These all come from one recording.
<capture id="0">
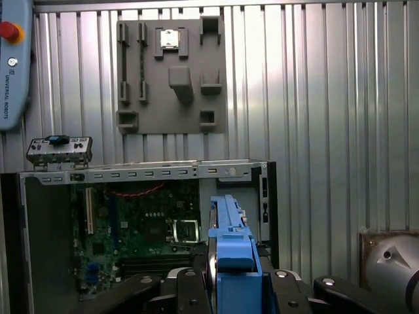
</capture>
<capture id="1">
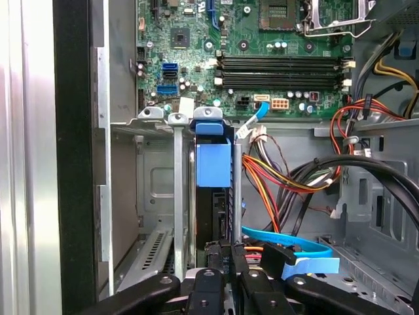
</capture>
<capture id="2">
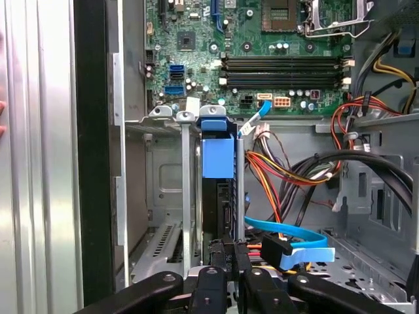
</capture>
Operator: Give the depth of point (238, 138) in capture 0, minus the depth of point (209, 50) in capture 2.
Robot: 7.9 inches.
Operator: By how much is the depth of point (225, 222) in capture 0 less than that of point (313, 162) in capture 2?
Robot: 4.2 inches.
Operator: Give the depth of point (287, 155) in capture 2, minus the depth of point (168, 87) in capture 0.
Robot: -6.7 inches.
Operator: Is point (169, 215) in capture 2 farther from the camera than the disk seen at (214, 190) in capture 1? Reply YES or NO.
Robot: YES.
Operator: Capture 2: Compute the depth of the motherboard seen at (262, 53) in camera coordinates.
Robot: 12.0 inches.
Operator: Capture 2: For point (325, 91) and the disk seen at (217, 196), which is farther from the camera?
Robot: Point (325, 91).
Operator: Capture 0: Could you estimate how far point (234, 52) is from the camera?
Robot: 19.7 inches.
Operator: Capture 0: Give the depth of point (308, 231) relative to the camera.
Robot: 20.2 inches.
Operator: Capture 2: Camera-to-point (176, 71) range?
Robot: 11.9 inches.
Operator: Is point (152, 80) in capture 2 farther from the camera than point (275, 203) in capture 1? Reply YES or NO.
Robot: YES.
